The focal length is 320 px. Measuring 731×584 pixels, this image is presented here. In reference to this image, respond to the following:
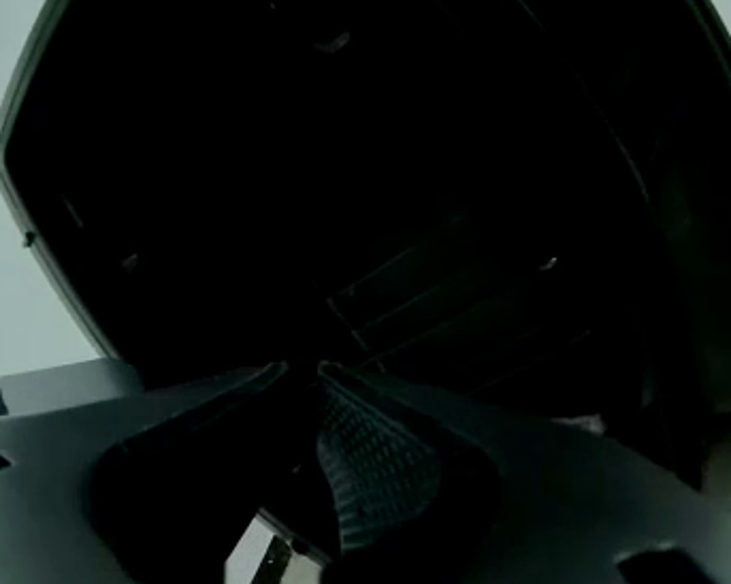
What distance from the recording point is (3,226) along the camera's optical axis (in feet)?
1.69

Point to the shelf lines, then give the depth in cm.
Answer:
[452,278], 46.3 cm

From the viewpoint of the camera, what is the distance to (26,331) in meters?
0.54

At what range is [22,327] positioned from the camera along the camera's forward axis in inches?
20.87

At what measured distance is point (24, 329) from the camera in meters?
0.53

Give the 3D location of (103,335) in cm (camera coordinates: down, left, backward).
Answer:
(5.0, 21.2, -22.2)

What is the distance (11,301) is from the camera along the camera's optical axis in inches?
20.30

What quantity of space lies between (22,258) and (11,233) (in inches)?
2.99

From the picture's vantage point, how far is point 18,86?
121 millimetres

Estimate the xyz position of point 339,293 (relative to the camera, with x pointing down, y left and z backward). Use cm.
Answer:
(0.3, 3.9, -50.6)

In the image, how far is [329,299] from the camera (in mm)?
512

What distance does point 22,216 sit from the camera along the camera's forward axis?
0.18 m
